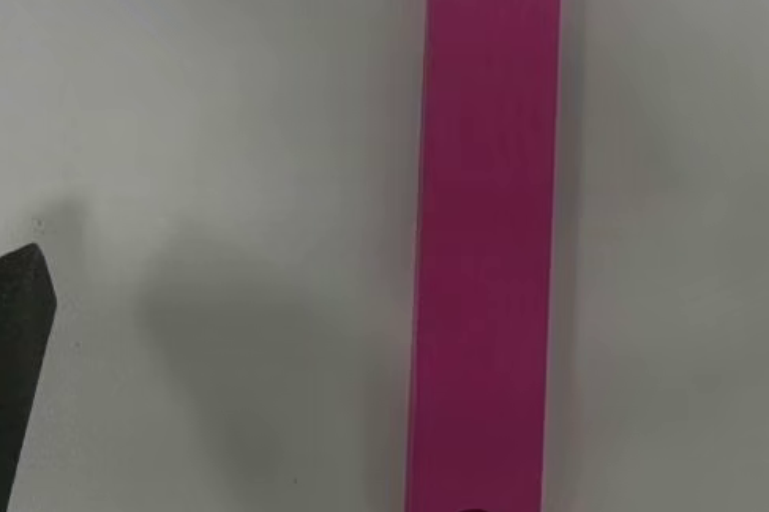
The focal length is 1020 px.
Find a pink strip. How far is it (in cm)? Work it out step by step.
Location: (501, 429)
Opposite edges: (421, 178), (553, 184)
Apparent size = √((553 − 421)² + (184 − 178)²) = 132 px
True size ≈ 1.8 cm
Depth = focal length × true size ÷ apparent size = 1020 × 1.8 ÷ 132 = 13.9 cm
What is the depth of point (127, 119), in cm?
15.1
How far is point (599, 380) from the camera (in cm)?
14.9
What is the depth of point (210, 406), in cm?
14.9
